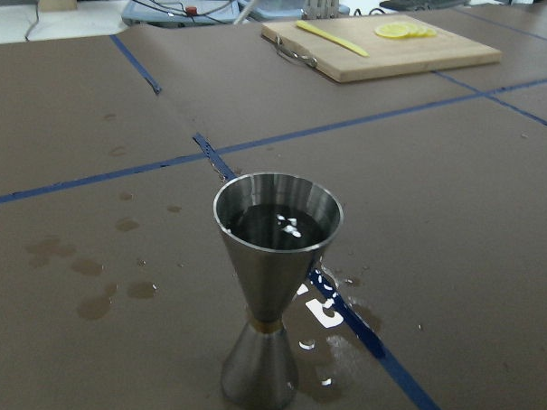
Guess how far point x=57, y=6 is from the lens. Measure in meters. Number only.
1.106
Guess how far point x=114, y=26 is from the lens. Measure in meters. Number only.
1.038
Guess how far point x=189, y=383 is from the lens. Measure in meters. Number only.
0.222
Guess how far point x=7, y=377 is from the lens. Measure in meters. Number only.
0.216
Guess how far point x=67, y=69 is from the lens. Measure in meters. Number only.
0.542
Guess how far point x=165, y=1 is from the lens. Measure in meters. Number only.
1.136
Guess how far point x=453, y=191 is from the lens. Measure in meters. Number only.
0.385
